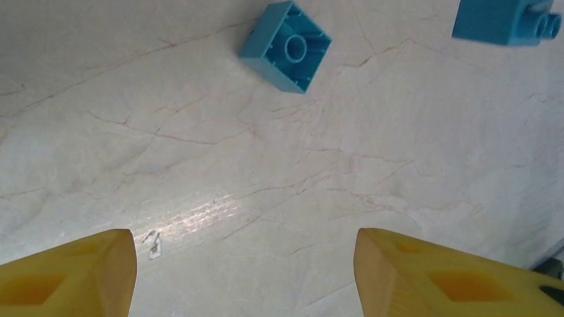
How wide is the blue lego near 284,48 from the gripper's point of view? Tell me briefly. Answer: About 3.5 centimeters across.
How far off is the blue lego near 284,48 from whoever took this picture? Tell me briefly. Answer: 17.8 centimeters.
